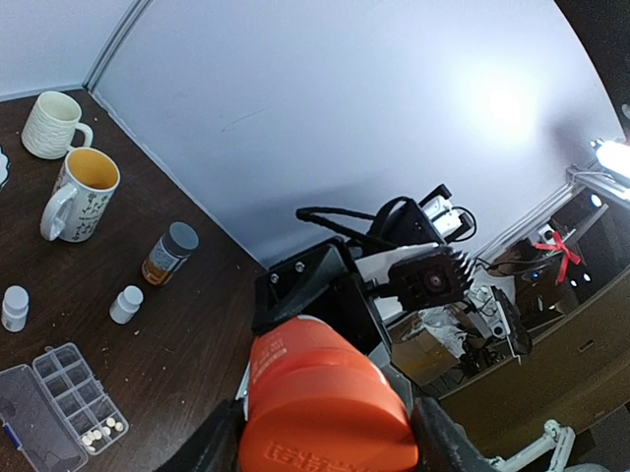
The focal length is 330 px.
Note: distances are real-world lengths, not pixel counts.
Distance (point (80, 236), point (200, 371)): 27.5 centimetres.
point (263, 400) to point (472, 102) dist: 72.7 centimetres.
estimated 3D distance, point (397, 412) to point (612, 227): 414.8 centimetres.
point (200, 371) depth value: 46.1 centimetres.
point (80, 236) z-depth: 40.0 centimetres.
range to point (472, 102): 62.4 centimetres.
viewer distance to point (263, 400): 8.4 centimetres.
